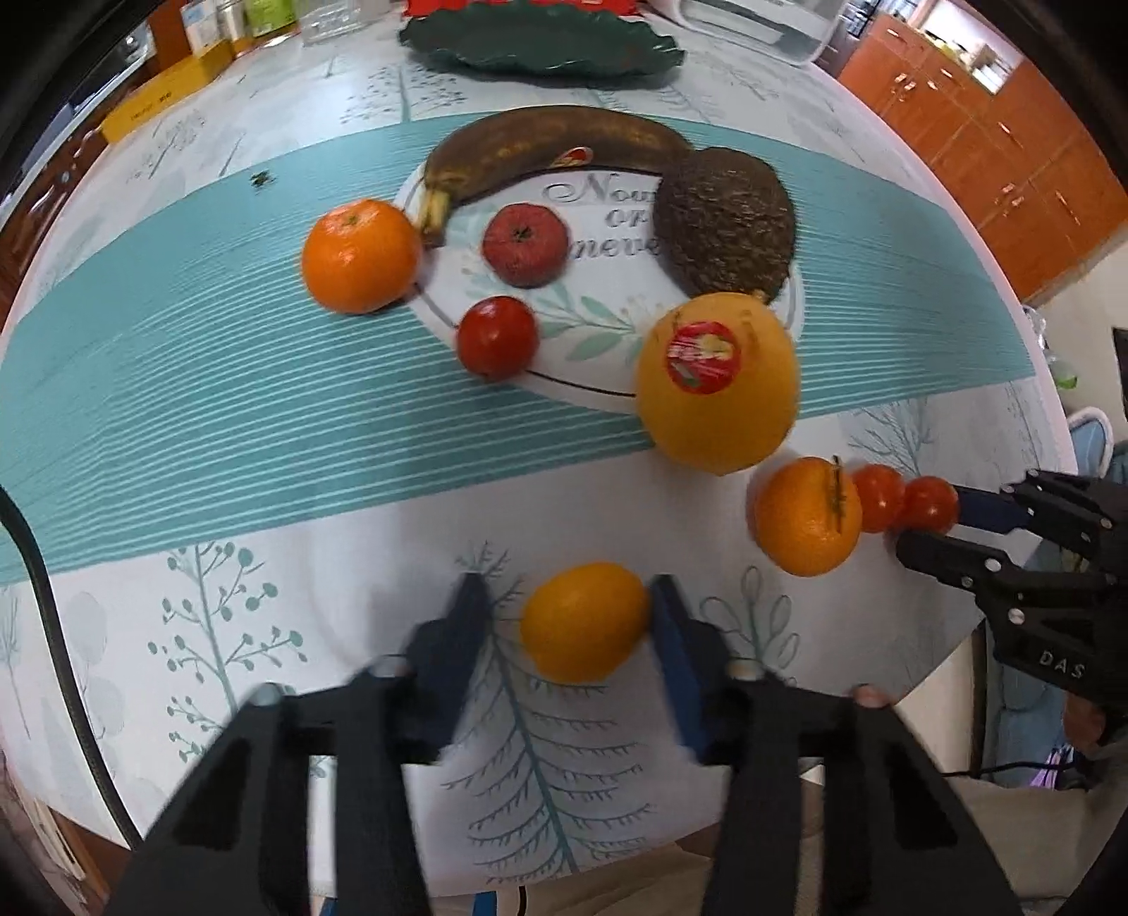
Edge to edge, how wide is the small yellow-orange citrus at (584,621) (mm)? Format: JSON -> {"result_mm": 36}
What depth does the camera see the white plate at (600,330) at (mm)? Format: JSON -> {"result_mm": 157}
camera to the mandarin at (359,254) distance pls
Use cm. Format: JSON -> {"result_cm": 11.7}
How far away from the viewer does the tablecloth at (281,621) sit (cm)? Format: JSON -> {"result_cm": 11.5}
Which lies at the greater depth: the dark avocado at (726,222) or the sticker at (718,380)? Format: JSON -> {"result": "dark avocado"}
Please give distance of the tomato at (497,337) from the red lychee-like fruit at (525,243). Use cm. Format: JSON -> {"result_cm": 4.0}
